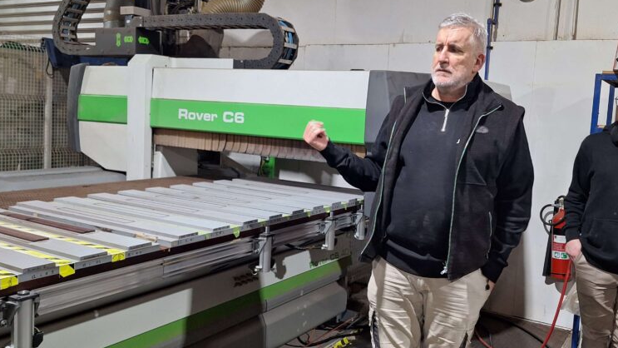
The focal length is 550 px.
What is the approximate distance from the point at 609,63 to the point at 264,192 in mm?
2294

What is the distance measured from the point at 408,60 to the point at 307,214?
2.02 meters

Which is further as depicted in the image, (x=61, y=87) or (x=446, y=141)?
(x=61, y=87)

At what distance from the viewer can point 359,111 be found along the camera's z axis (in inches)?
100

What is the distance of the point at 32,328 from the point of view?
1392 millimetres

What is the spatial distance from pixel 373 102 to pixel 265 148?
26.3 inches

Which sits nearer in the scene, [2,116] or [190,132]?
[190,132]

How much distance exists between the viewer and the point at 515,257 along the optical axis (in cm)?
371

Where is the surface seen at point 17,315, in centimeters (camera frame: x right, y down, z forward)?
(-68, 33, 134)

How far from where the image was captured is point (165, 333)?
1.97 meters

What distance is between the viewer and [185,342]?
6.80ft

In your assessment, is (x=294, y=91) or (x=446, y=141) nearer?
(x=446, y=141)

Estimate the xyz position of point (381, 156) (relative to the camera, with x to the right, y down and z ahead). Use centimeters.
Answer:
(27, -7, 201)

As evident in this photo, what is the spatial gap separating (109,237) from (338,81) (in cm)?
132

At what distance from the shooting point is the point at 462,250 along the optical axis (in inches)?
68.4

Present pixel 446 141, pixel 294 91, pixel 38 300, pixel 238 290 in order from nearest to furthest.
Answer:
pixel 38 300 → pixel 446 141 → pixel 238 290 → pixel 294 91

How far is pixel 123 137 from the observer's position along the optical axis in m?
3.32

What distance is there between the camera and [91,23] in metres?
5.25

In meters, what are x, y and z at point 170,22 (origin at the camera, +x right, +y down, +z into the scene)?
(-0.82, -0.90, 3.31)

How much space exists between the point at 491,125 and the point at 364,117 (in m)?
0.84

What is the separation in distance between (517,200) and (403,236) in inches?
16.4

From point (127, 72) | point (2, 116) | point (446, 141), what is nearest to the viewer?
point (446, 141)

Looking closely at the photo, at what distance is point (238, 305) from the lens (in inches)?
90.5
